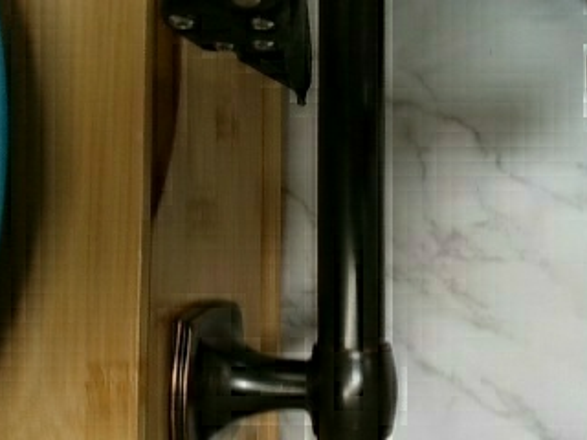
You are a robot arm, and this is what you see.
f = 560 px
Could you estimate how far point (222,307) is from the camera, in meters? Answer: 0.192
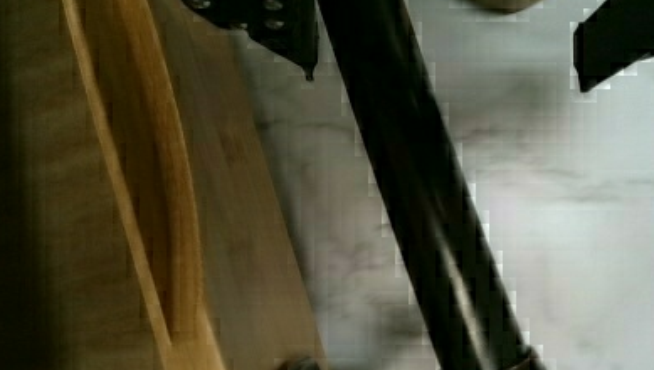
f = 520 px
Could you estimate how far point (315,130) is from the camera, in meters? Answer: 0.225
